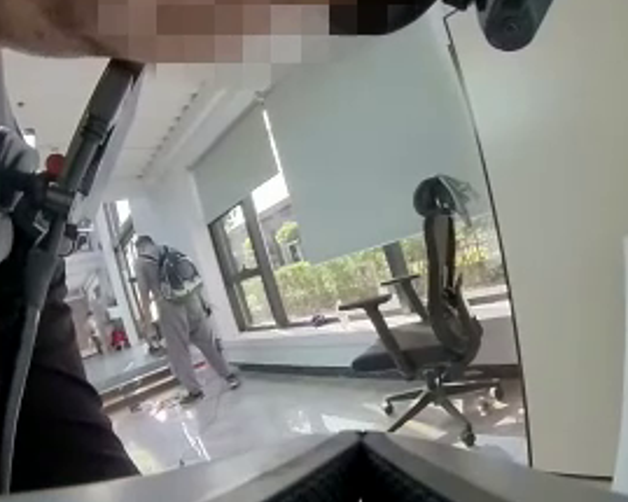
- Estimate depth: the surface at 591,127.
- around 880 millimeters
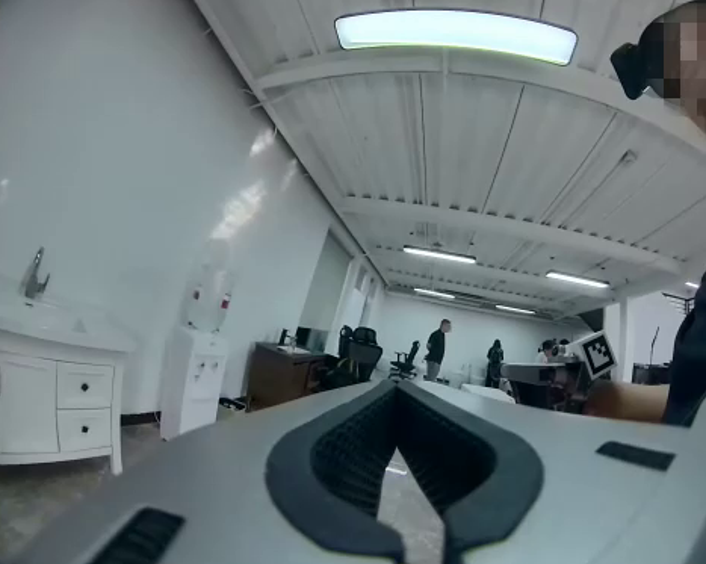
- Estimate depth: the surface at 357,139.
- around 2117 millimeters
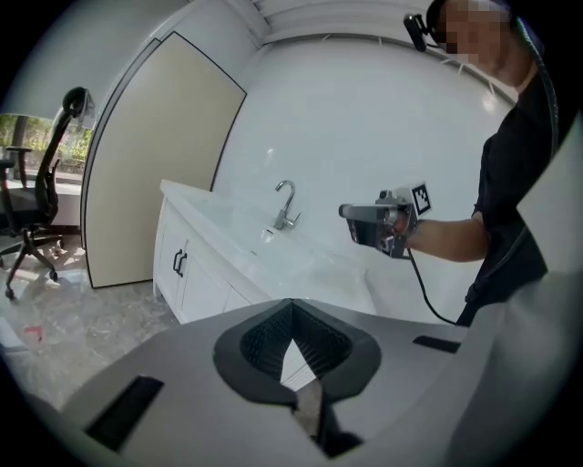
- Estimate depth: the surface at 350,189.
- around 702 millimeters
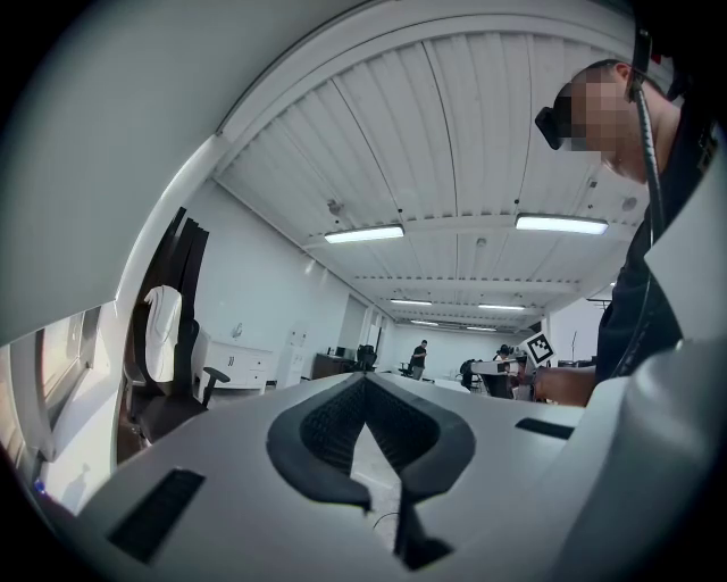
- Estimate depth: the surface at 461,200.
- around 1764 millimeters
